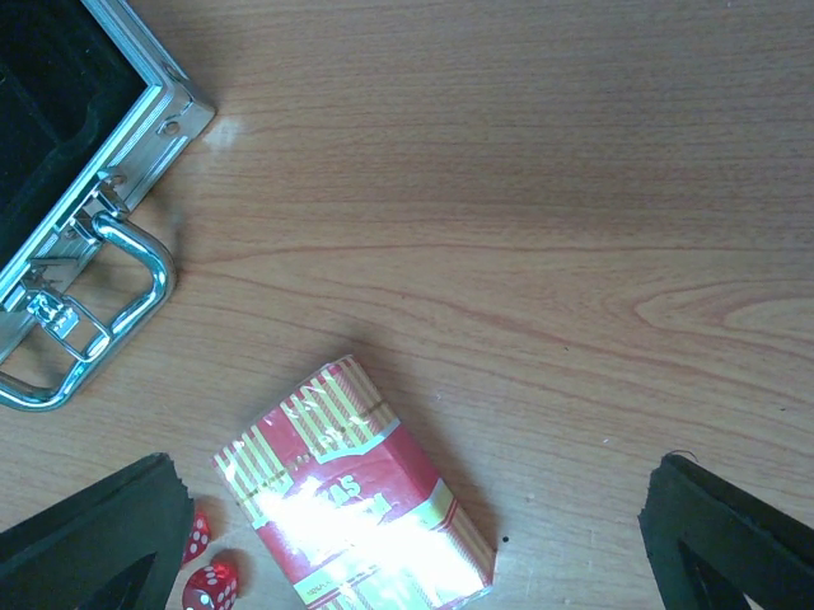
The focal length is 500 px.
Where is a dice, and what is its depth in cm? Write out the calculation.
Pixel: (210, 590)
Edges: (185, 586), (237, 586)
Span in the image = 237 - 185 = 52 px
Real span ≈ 2.0 cm
Distance = focal length × real span / span in the image = 500 × 2.0 / 52 = 19.2 cm
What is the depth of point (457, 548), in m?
0.162
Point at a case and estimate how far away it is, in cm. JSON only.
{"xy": [99, 108], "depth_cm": 17.5}
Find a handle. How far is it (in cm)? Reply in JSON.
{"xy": [18, 394], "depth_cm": 21.1}
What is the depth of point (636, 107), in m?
0.158
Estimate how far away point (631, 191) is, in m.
0.160
